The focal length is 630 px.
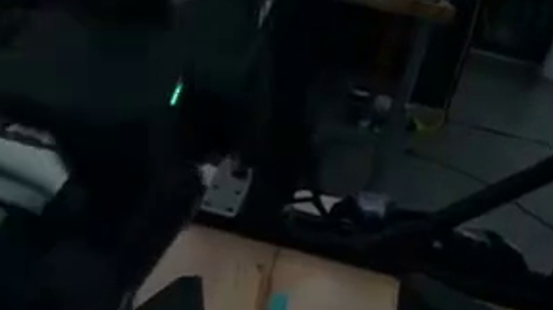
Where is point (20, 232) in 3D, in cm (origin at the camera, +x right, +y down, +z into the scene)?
(-8.7, 2.6, 20.6)

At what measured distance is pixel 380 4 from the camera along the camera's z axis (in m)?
2.51

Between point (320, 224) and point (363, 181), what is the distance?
2.35 meters

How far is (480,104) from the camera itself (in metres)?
5.04

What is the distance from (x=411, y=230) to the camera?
77.6 centimetres

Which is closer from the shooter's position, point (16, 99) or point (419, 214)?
point (16, 99)

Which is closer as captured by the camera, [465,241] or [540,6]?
[465,241]

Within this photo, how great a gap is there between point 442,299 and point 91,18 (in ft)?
0.60

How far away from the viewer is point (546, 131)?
187.15 inches

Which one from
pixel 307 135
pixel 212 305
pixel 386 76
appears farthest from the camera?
pixel 386 76

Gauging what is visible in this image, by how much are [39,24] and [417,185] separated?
320.0cm

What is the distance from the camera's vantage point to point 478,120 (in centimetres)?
469.0

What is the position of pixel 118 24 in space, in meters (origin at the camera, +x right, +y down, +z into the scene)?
(-0.059, -0.049, 0.235)

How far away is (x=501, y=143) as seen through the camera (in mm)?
4394

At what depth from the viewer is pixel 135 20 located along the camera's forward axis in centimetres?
23.9

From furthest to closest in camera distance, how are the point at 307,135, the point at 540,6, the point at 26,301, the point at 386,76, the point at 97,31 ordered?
1. the point at 540,6
2. the point at 386,76
3. the point at 307,135
4. the point at 97,31
5. the point at 26,301

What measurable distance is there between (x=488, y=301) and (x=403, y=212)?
163mm

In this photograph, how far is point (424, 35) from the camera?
8.455 feet

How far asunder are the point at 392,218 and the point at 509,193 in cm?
16.8

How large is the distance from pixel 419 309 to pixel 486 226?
779mm

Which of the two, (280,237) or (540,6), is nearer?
(280,237)

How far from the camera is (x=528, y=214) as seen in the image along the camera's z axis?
137.37 inches

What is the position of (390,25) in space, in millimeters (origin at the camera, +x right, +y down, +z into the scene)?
(526, -597, 2988)
